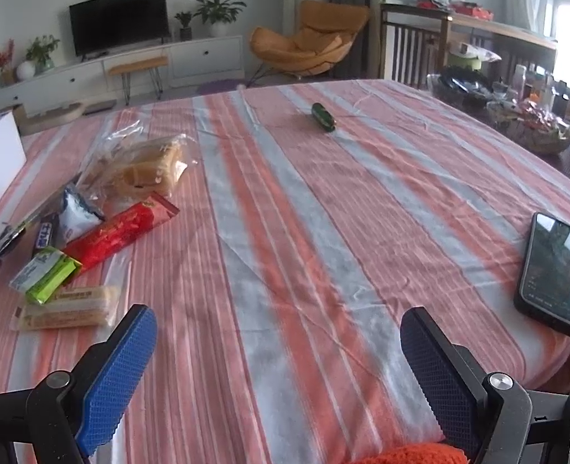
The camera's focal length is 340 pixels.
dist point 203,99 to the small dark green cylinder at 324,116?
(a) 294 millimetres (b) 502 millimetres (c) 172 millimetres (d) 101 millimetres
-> (a)
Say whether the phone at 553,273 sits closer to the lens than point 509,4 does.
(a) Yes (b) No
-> (a)
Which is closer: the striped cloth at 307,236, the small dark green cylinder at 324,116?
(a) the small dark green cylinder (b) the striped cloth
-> (b)
